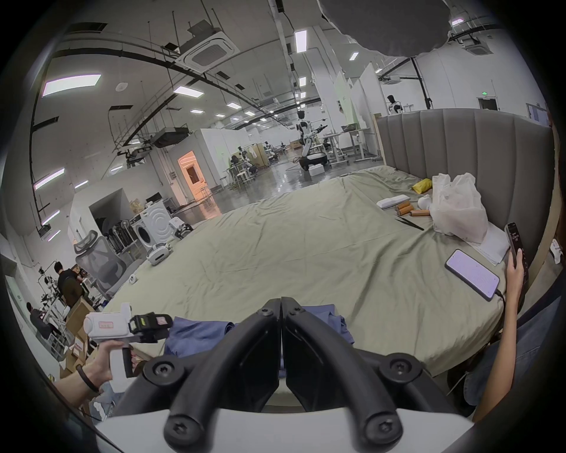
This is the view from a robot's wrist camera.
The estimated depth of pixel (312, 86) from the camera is 536 centimeters.
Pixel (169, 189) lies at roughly 646 centimeters from the camera.
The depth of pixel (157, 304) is 52 centimeters.
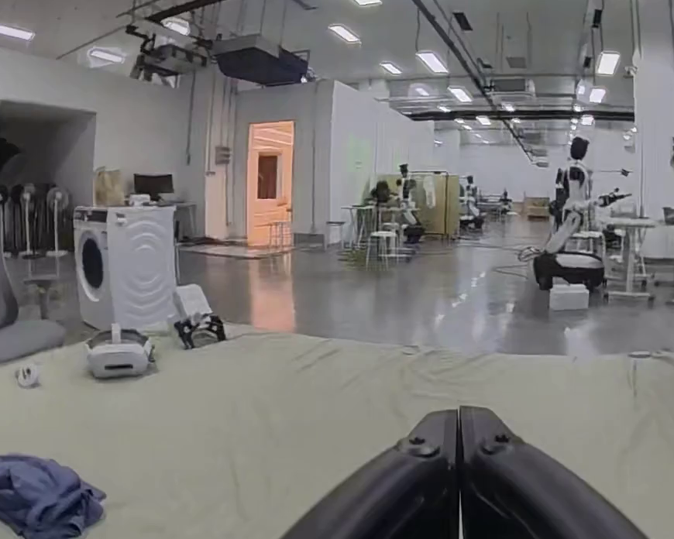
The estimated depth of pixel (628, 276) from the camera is 344 centimeters.
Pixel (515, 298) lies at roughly 381 centimeters from the camera.
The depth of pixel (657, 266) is 427 centimeters.
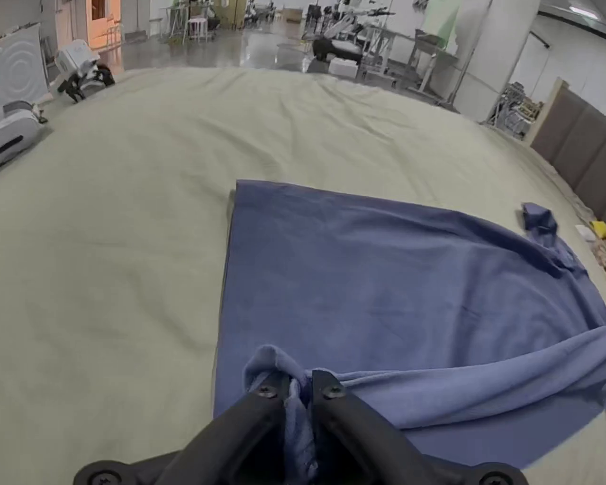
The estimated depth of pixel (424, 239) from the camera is 29 centimeters.
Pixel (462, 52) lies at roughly 250 centimeters from the camera.
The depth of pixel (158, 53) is 311 centimeters.
